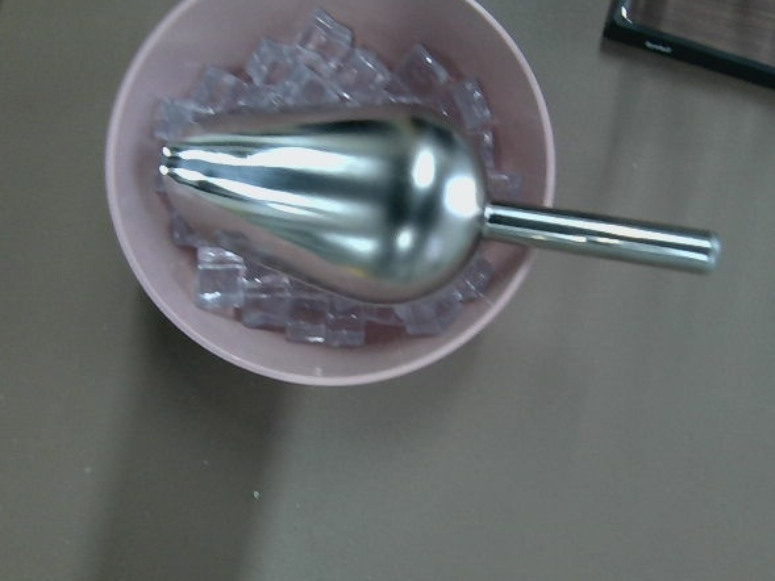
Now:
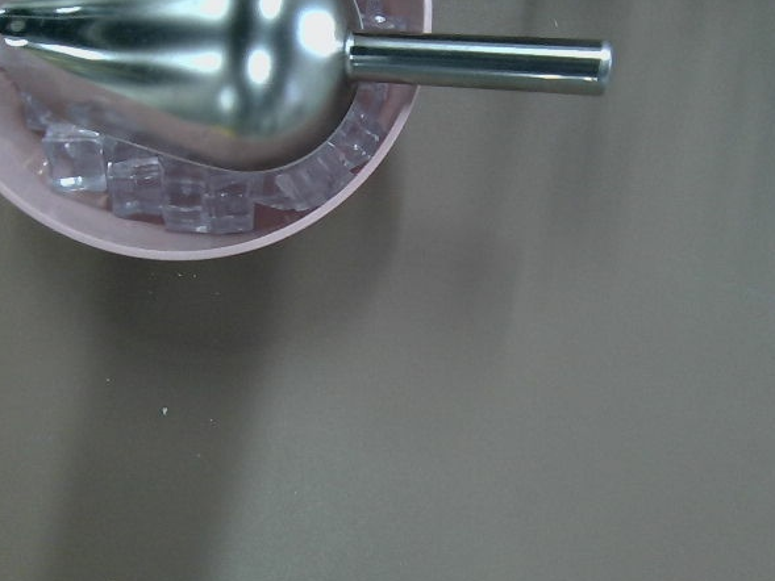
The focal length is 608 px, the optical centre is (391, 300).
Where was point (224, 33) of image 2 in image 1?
[379, 195]
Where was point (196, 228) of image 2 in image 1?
[313, 338]
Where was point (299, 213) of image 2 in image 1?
[410, 335]
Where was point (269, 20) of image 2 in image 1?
[422, 188]
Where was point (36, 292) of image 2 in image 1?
[146, 377]
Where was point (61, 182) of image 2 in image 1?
[203, 295]
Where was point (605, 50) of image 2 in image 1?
[714, 240]
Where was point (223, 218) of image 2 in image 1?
[338, 332]
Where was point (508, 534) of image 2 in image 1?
out of view
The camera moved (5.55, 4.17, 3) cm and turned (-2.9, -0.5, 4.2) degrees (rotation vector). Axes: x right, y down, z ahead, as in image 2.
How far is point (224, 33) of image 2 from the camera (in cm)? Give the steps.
In image 1: (379, 195)
Lens distortion: small
Without the rotation = (379, 195) rotated by (2.9, 0.5, -4.2) degrees = (375, 164)
Parallax in x = 375 - 224 = 151 px
Pixels from centre = 375 - 391 = -16 px
Depth = (focal length * move right - pixels from centre * move ahead) / parallax = (608 * 5.55 - (-16) * 3) / 151 = (3374.4 - (-48)) / 151 = 3422.4 / 151 = 22.7 cm
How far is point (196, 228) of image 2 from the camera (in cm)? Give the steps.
In image 1: (313, 338)
Lens distortion: small
Without the rotation = (313, 338) rotated by (2.9, 0.5, -4.2) degrees = (320, 313)
Parallax in x = 320 - 196 = 124 px
Pixels from centre = 320 - 391 = -71 px
Depth = (focal length * move right - pixels from centre * move ahead) / parallax = (608 * 5.55 - (-71) * 3) / 124 = (3374.4 - (-213)) / 124 = 3587.4 / 124 = 28.9 cm
